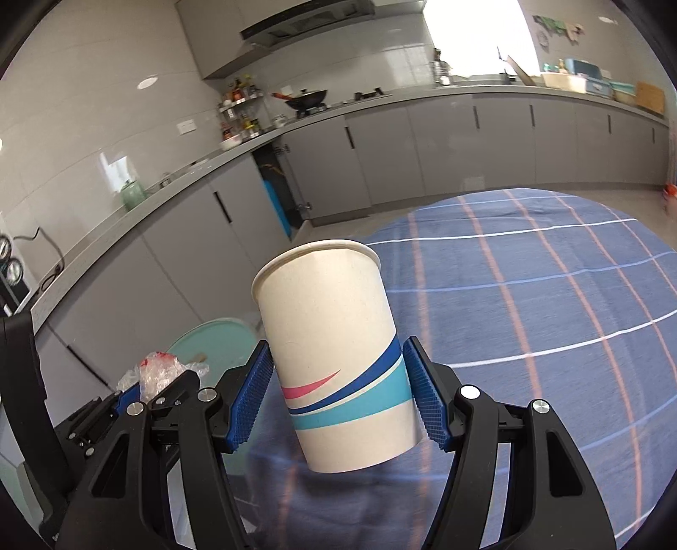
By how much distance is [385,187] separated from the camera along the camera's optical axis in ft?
5.39

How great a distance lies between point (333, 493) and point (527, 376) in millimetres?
167

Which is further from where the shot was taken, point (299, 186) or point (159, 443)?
point (299, 186)

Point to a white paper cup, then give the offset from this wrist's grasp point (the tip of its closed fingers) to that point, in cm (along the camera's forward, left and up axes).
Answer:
[334,360], offset (-3.8, 0.1, 0.7)

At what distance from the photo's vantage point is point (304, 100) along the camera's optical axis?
4.811 feet

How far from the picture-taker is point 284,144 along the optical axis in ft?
5.04

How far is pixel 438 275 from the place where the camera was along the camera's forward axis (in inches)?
10.72

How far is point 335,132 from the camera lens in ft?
4.74

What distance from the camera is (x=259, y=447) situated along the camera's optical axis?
0.530 ft

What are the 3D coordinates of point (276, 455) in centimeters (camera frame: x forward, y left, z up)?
(15.6, 4.3, -13.0)

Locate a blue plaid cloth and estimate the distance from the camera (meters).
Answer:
[550,296], 0.198 meters

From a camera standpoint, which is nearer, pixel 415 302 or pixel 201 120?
pixel 415 302

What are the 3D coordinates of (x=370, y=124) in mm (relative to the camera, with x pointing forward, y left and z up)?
(1381, -213, 932)

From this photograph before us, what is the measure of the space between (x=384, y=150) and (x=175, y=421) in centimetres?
168.6

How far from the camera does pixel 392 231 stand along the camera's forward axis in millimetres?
362

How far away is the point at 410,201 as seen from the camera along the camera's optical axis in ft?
5.51

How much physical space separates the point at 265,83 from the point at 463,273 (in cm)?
229.1

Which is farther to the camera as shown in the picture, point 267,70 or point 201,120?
point 267,70

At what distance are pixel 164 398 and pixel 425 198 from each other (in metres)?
1.79
